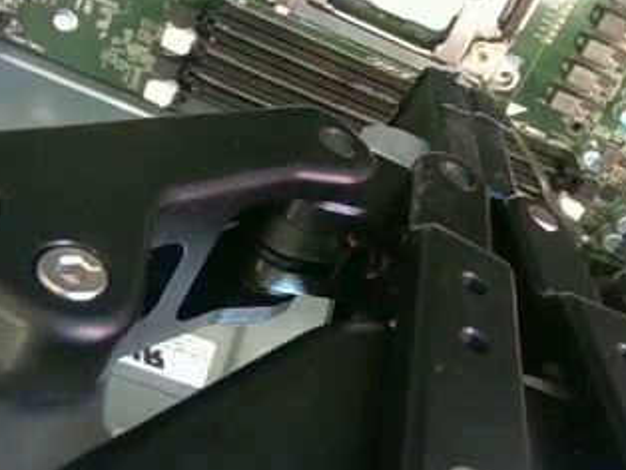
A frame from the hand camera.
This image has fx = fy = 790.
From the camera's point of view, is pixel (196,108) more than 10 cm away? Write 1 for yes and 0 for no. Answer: 1
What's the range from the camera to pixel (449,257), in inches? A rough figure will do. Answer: It's 4 in away.
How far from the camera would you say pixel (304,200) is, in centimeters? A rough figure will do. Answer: Maybe 10 cm.
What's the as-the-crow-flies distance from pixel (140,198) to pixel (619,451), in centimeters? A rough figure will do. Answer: About 5 cm.
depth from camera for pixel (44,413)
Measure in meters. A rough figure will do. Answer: Depth: 0.07 m.
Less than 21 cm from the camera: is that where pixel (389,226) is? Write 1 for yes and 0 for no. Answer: 1
